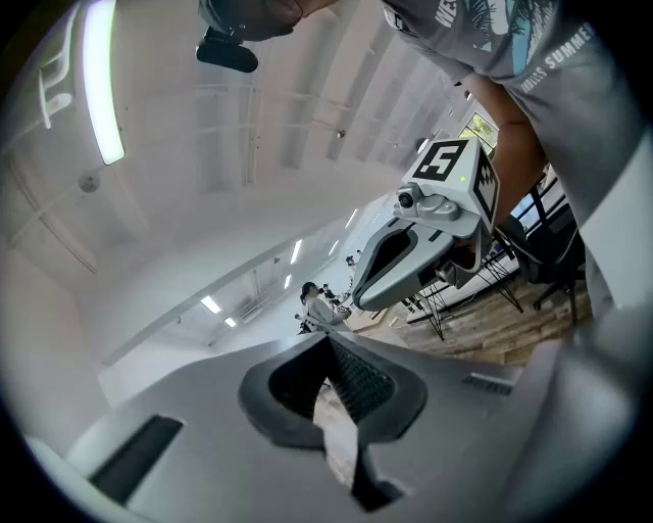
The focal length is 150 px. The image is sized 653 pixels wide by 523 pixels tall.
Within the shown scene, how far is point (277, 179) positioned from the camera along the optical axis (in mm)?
2610

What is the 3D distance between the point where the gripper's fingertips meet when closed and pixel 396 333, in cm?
283.1

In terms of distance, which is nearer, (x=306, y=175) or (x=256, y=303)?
(x=306, y=175)

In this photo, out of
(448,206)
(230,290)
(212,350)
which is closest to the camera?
(448,206)

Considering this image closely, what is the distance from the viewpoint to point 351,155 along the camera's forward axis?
393.3 cm

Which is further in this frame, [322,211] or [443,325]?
[322,211]

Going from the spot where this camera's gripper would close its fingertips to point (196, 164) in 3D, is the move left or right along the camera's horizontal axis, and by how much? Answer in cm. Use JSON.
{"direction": "left", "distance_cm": 175.6}

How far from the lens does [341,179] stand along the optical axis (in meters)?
3.509

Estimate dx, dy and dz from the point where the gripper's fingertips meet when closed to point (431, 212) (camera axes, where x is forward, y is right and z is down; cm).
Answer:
(2.5, 9.6, -10.0)

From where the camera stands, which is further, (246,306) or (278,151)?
(246,306)

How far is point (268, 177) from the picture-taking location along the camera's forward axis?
2.549 m

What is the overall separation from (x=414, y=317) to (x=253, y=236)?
8.585 ft

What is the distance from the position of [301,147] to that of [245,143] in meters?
1.260

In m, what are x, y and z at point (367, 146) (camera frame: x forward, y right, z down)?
(3.969, 1.219, -3.408)

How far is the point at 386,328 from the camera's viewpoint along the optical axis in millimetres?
1424

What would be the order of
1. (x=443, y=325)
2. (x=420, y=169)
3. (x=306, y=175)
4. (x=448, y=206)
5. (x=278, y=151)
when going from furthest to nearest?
1. (x=306, y=175)
2. (x=278, y=151)
3. (x=443, y=325)
4. (x=420, y=169)
5. (x=448, y=206)

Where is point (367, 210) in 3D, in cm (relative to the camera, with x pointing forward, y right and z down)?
(628.3, 172.0, -206.9)

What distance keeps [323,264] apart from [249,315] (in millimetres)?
3965

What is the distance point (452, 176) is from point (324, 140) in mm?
3905

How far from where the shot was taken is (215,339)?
16.229 ft

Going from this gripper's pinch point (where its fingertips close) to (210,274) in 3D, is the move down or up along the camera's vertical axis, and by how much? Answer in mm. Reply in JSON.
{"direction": "down", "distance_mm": 107}

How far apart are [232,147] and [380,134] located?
404.4cm

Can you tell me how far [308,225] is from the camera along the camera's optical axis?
7.626ft

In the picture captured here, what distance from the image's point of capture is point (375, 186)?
413.8 cm

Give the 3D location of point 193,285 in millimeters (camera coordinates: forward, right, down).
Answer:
(1313, -1408, 274)

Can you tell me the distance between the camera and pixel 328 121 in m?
2.549

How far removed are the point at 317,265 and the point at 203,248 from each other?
5681mm
